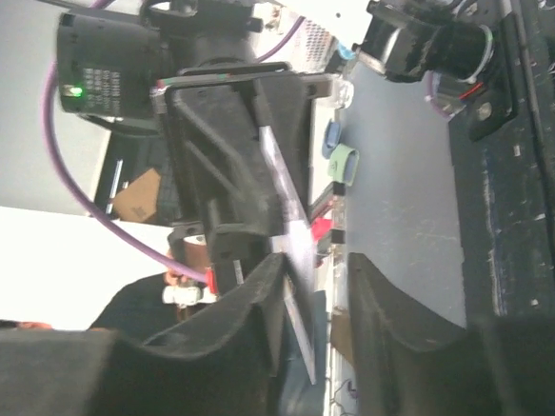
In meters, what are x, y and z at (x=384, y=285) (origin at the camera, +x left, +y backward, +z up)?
(-0.027, -0.102, -0.020)

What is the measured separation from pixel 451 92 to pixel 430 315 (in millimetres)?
506

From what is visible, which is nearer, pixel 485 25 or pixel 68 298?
pixel 485 25

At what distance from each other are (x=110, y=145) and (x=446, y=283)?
2.676 m

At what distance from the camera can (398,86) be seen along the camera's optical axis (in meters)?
0.685

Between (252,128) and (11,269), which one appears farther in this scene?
(11,269)

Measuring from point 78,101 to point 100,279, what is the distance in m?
2.276

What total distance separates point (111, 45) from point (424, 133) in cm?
45.7

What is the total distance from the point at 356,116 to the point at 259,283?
2.674 ft

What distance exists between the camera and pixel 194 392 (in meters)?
0.052

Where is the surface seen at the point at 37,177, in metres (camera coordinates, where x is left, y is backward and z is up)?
(1.445, -2.660, 0.186)

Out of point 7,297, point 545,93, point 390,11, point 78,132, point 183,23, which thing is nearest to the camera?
point 183,23

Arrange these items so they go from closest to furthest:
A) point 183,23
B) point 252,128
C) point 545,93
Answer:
point 252,128
point 183,23
point 545,93

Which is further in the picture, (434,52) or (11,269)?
(11,269)

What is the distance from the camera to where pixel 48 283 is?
2280 mm

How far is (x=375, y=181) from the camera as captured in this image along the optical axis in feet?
2.385

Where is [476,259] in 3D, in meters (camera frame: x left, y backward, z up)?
(-0.216, -0.426, -0.056)

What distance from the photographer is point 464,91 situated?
0.484 metres

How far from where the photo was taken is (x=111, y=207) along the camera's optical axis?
2.565 metres

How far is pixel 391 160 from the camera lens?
673 mm

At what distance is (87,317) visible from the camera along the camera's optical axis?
224.7 centimetres

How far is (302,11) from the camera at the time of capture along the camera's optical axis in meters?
0.443

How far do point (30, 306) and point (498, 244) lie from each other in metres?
2.397
